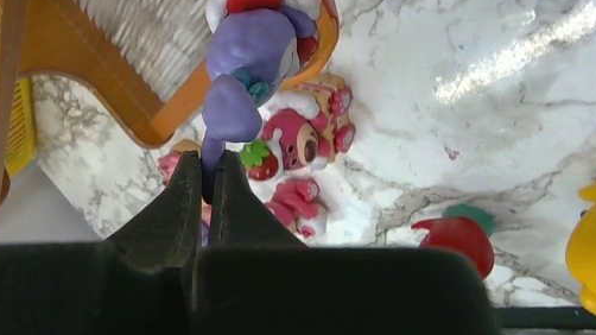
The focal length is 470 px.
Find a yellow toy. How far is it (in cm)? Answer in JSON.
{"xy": [588, 253], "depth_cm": 17.8}
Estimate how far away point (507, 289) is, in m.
0.276
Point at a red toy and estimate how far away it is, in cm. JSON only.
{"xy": [295, 206], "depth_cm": 33.0}
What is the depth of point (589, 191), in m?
0.200
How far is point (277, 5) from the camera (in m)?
0.158
